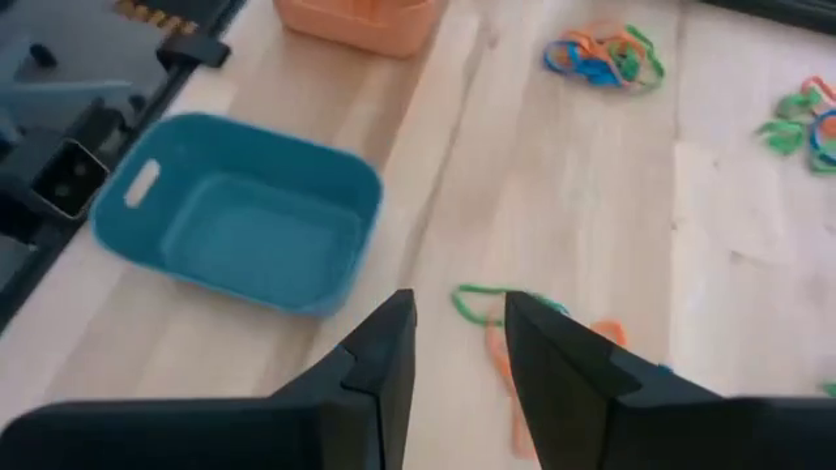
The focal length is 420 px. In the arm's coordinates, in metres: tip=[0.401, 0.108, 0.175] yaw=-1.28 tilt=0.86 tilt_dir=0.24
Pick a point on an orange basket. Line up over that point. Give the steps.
Orange basket: pixel (384, 26)
Going straight down, the gripper lands at: (419, 401)
Gap right in the image: about -0.032 m
Gap up in the image: about 0.287 m
Image right, in the arm's axes = (cos(yaw), sin(yaw)) = (cos(-1.28), sin(-1.28)) = (0.287, -0.958)
Image up, in the arm's axes = (-sin(yaw), cos(yaw)) = (0.958, 0.287)
Move = gap right * image right + gap up * image up = -0.032 * (0.287, -0.958) + 0.287 * (0.958, 0.287) = (0.266, 0.113) m
New position = tip + move = (0.401, 0.108) + (0.266, 0.113) = (0.667, 0.221) m
Distance to move = sqrt(0.266^2 + 0.113^2) = 0.289 m
Lined up already (within 0.02 m)? 0.289 >= 0.02, so no
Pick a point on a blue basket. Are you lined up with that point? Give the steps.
Blue basket: pixel (251, 217)
Going straight down, the gripper lands at: (419, 401)
Gap right in the image: about -0.123 m
Gap up in the image: about 0.123 m
Image right, in the arm's axes = (cos(yaw), sin(yaw)) = (cos(-1.28), sin(-1.28)) = (0.287, -0.958)
Image up, in the arm's axes = (-sin(yaw), cos(yaw)) = (0.958, 0.287)
Move = gap right * image right + gap up * image up = -0.123 * (0.287, -0.958) + 0.123 * (0.958, 0.287) = (0.083, 0.153) m
New position = tip + move = (0.401, 0.108) + (0.083, 0.153) = (0.484, 0.261) m
Distance to move = sqrt(0.083^2 + 0.153^2) = 0.174 m
Lined up (within 0.02 m)? 0.174 >= 0.02, so no
